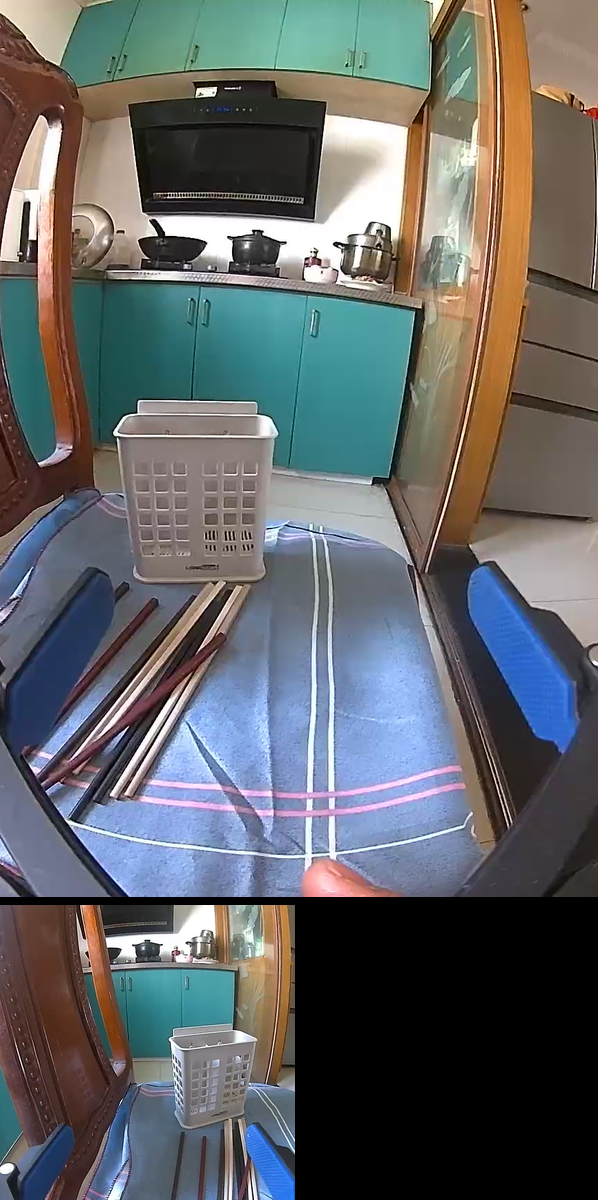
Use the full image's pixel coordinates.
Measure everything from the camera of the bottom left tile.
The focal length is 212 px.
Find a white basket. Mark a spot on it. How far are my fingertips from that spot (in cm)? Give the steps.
Where the fingertips would meet: pixel (158, 1121), depth: about 13.1 cm
White basket: pixel (210, 1081), depth: about 33.7 cm
Ahead = object depth - fingertip depth = 33.7 - 13.1 = 20.6 cm
Right of the fingertips: about 8.5 cm
Down from the fingertips: about -0.9 cm
Straight-line distance = sqrt(ahead^2 + right^2 + down^2) = sqrt(20.6^2 + 8.5^2 + (-0.9)^2) = 22.3 cm
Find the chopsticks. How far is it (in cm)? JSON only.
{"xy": [229, 1192], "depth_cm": 23.0}
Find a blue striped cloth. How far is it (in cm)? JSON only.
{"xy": [288, 1112], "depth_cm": 36.1}
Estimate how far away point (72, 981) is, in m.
0.24
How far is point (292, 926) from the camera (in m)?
1.09
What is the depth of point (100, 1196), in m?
0.23
